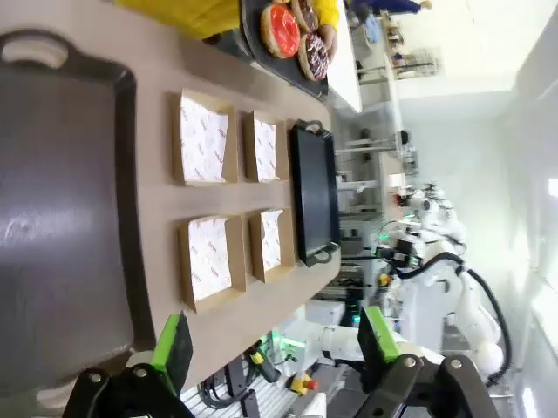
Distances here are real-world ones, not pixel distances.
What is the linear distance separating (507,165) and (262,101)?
4.588 meters

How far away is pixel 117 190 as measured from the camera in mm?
360

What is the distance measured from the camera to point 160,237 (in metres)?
0.430

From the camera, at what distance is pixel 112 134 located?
35.2 cm

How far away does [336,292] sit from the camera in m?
2.660

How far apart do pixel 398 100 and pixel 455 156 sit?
3.925 feet

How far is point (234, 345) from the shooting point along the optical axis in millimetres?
570

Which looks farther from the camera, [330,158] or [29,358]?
[330,158]

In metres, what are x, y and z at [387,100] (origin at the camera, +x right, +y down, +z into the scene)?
(1.526, -1.574, 4.047)

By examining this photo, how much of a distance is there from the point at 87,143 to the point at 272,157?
44.4 cm

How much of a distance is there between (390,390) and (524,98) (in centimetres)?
445.0

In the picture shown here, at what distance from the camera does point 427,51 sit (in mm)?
3842

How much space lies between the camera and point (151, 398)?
8.2cm

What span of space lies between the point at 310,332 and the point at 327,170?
543 millimetres

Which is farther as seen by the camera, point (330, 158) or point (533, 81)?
point (533, 81)

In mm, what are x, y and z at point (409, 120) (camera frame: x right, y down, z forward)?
(2008, -1419, 4421)

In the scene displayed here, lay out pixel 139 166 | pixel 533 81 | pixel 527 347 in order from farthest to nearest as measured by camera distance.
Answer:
pixel 527 347, pixel 533 81, pixel 139 166

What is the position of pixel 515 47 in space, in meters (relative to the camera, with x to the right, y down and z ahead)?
(3.314, -2.315, 3.050)

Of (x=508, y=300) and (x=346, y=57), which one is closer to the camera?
(x=346, y=57)

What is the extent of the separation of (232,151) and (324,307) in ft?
6.459

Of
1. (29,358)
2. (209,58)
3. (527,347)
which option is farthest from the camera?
(527,347)

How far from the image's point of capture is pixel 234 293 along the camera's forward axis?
55.2 centimetres

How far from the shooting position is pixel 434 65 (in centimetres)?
381.8
